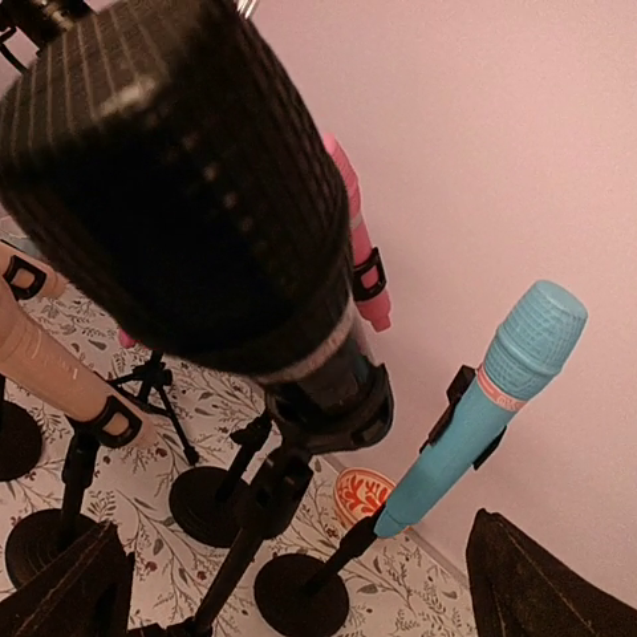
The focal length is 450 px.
To help someone find the deeper pink microphone at [373, 301], should I tell them to look right of the blue microphone at [532, 345] in the image?
No.
With two side-by-side cameras at this spot, which would have the smaller pixel offset between views: the deeper pink microphone at [373, 301] or the blue microphone at [532, 345]?
The deeper pink microphone.
To wedge a folded napkin into the gap between the blue microphone at [532, 345] and the deeper pink microphone at [373, 301], which side of the blue microphone at [532, 345] should it go against, from the camera's view: right or left?
Left.
Suppose a cable pulls the deeper pink microphone at [373, 301] and the blue microphone at [532, 345] toward the lens at the same speed. Does the blue microphone at [532, 345] arrive first?
Yes.
